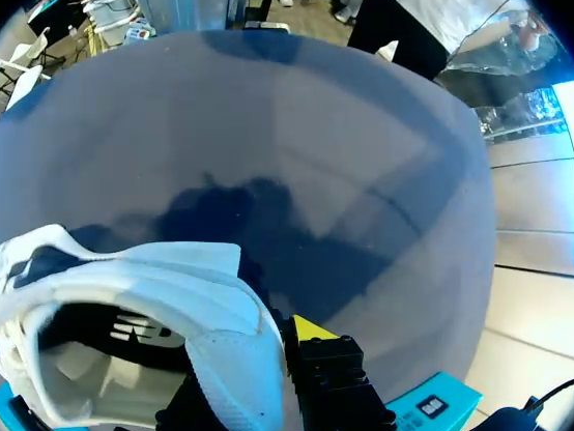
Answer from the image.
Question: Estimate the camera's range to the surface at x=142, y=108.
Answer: about 7.7 in

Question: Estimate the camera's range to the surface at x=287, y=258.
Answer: about 9.1 in

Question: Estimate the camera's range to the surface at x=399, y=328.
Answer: about 10.7 in

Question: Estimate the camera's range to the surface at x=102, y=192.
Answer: about 7.1 in

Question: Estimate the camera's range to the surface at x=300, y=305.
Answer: about 9.2 in

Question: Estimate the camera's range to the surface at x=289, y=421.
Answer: about 8.6 in

